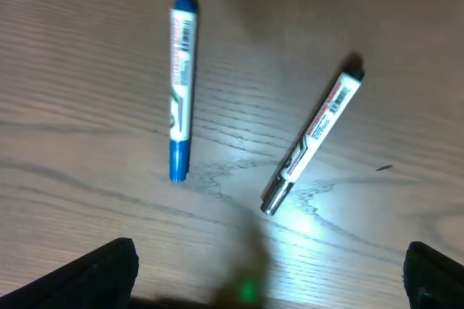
Question: If this photo were turned upside down, would the blue pen at (181, 91) show up to the right or left of the black pen at (312, 135)?
Answer: right

Question: Suppose the black pen at (312, 135) is pushed on its left side, camera view. Does it slide toward the blue pen at (181, 91)?
Answer: no

